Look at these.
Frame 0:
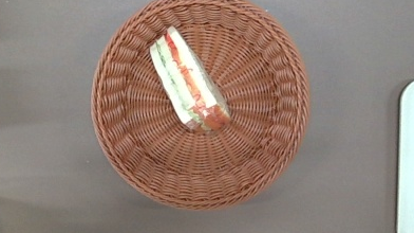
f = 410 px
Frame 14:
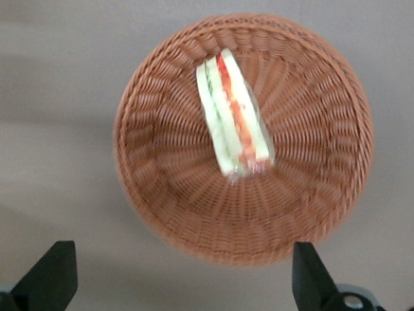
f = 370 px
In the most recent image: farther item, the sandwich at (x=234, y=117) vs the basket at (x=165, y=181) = basket
